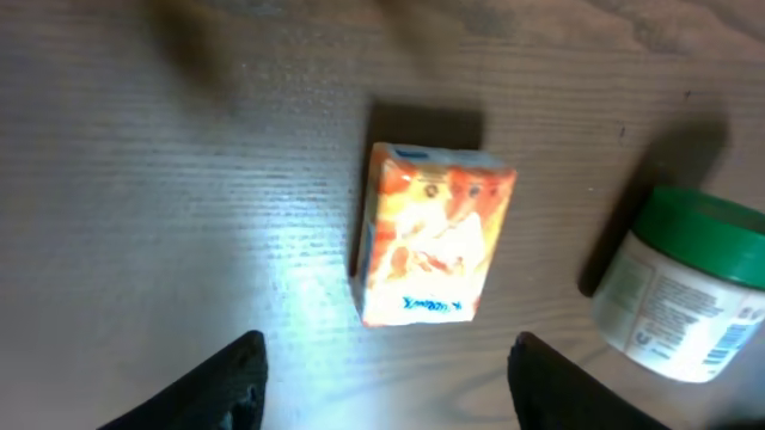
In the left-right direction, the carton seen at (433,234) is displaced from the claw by 19 millimetres right.
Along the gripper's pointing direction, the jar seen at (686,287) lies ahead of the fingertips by 74 millimetres.
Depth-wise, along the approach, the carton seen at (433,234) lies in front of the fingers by 60 millimetres.
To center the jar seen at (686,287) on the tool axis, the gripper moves 139 millimetres right and 35 millimetres down.
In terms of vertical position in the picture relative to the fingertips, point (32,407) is further down.
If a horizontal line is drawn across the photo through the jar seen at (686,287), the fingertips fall below it.
